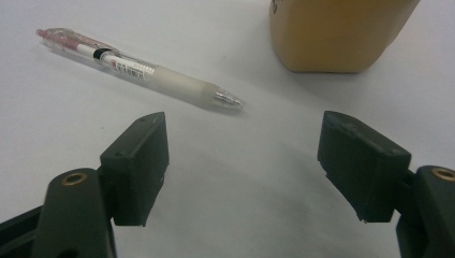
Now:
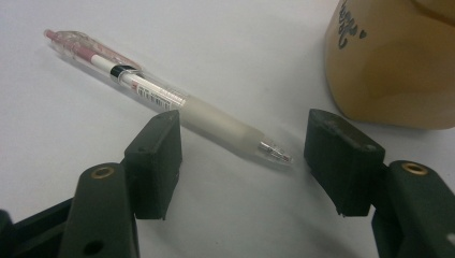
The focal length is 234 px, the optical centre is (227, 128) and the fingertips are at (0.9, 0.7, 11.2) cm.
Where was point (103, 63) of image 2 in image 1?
[87, 50]
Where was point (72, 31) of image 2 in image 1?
[59, 28]
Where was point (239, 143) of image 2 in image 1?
[199, 97]
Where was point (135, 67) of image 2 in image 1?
[113, 49]
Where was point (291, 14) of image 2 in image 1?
out of view
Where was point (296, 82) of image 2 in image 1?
[250, 50]
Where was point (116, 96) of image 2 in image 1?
[100, 75]
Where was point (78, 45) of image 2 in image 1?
[65, 38]
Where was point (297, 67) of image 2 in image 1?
[250, 38]
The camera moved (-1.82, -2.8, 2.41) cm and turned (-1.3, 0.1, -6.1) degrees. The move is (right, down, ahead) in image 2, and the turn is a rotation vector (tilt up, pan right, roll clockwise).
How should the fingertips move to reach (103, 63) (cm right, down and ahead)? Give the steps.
In image 1: (87, 50)
Lens distortion: small
Without the rotation = (87, 50) rotated by (1.3, -0.1, 6.1) degrees = (95, 29)
Disparity in y = 29 - 63 = -34 px
Pixels from centre = 29 - 128 = -99 px
Depth = (focal length · move down - pixels from centre · move ahead) / disparity = (234 · (-2.8) - (-99) · 2.41) / (-34) = (-655.2 - (-238.59)) / (-34) = -416.61 / (-34) = 12.3 cm
Right of the camera = (x - centre x) · depth / focal length = (103 - 227) · 12.3 / 234 = -6.5 cm
Down from the camera = (y - centre y) · depth / focal length = (63 - 128) · 12.3 / 234 = -3.4 cm
Offset = (right, down, depth) - fingertips = (-6.5, -3.4, 12.3) - (0.9, 0.7, 11.2) = (-7.4, -4.1, 1.1) cm
Between the fingers? no
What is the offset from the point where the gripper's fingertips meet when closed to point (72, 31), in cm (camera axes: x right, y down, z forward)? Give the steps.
In image 1: (59, 28)
Lens distortion: small
Without the rotation = (59, 28) rotated by (1.3, -0.1, 6.1) degrees = (69, 4)
Disparity in y = 4 - 31 = -27 px
Pixels from centre = 4 - 128 = -124 px
Depth = (focal length · move down - pixels from centre · move ahead) / disparity = (234 · (-2.8) - (-124) · 2.41) / (-27) = (-655.2 - (-298.84)) / (-27) = -356.36 / (-27) = 13.2 cm
Right of the camera = (x - centre x) · depth / focal length = (72 - 227) · 13.2 / 234 = -8.7 cm
Down from the camera = (y - centre y) · depth / focal length = (31 - 128) · 13.2 / 234 = -5.5 cm
Offset = (right, down, depth) - fingertips = (-8.7, -5.5, 13.2) - (0.9, 0.7, 11.2) = (-9.6, -6.2, 2.0) cm
Between the fingers? no
